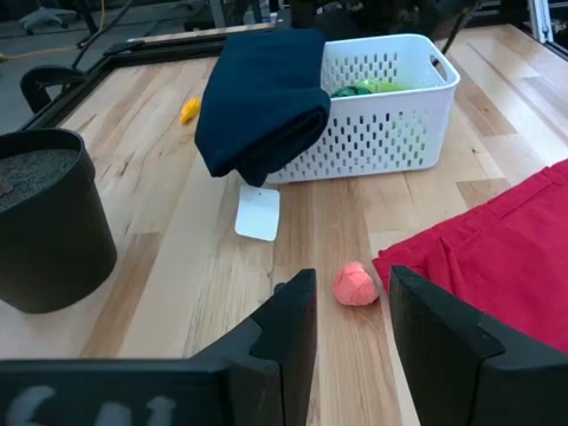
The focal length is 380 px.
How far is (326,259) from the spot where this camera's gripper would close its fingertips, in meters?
0.19

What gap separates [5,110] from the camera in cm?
309.7

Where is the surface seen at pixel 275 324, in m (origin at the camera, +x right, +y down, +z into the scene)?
(-0.002, 0.021, 0.071)

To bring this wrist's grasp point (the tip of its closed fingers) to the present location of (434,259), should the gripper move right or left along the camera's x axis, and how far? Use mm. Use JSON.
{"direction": "right", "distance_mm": 83}

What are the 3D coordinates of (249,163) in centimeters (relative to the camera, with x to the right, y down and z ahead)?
(-2.8, -4.0, 31.9)

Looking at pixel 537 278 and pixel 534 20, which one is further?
pixel 534 20

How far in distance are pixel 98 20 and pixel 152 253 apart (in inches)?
179.92

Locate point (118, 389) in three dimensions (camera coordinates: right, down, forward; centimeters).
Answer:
(-1.6, 1.7, 3.7)

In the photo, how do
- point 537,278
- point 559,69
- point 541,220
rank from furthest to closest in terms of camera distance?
point 559,69
point 541,220
point 537,278

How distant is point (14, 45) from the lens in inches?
153.70

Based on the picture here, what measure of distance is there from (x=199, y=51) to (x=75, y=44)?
3679mm

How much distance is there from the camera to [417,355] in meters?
0.08

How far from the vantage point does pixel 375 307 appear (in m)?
0.26

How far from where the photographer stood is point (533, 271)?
0.802 ft

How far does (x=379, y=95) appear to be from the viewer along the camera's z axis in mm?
304

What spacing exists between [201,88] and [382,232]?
418 mm

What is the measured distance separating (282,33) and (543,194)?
0.29 m

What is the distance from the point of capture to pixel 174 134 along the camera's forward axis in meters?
0.50

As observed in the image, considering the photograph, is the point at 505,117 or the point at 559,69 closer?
the point at 505,117

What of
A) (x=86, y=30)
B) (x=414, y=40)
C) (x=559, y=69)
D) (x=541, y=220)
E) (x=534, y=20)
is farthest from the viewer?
(x=86, y=30)

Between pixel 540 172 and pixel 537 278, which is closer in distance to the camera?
pixel 537 278

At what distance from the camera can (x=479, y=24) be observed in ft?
2.20

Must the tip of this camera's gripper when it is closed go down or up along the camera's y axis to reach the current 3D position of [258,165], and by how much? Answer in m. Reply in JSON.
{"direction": "up", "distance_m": 0.059}

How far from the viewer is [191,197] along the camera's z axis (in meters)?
0.39

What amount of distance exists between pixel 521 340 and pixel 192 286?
0.26m

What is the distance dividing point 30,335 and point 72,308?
3.0 cm

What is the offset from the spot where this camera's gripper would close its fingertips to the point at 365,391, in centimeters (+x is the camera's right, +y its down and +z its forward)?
(2.8, 8.2, 10.7)
